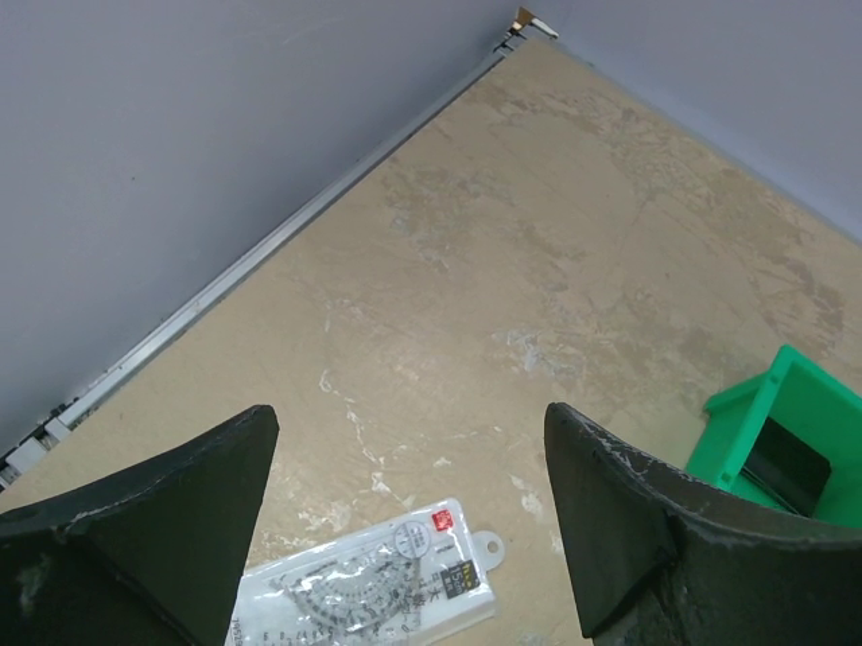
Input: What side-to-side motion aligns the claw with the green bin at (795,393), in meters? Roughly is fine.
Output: Close to 0.29 m right.
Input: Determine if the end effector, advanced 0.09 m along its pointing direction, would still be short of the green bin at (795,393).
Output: Yep
